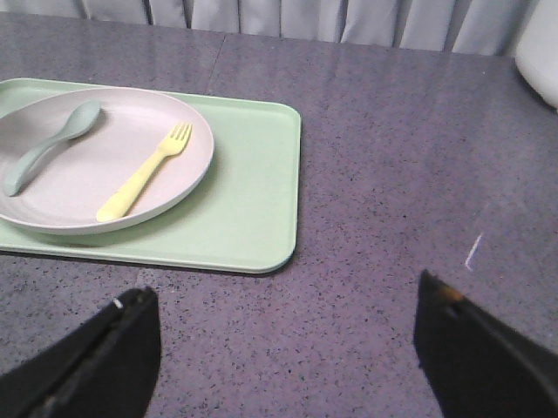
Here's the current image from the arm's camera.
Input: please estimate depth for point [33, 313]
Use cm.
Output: Approximately 32.0 centimetres
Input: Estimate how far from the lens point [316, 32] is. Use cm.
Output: Approximately 70.9 centimetres
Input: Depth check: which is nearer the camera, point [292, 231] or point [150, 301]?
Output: Point [150, 301]
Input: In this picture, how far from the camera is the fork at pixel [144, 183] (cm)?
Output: Approximately 42.0 centimetres
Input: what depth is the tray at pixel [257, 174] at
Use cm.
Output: Approximately 44.8 centimetres
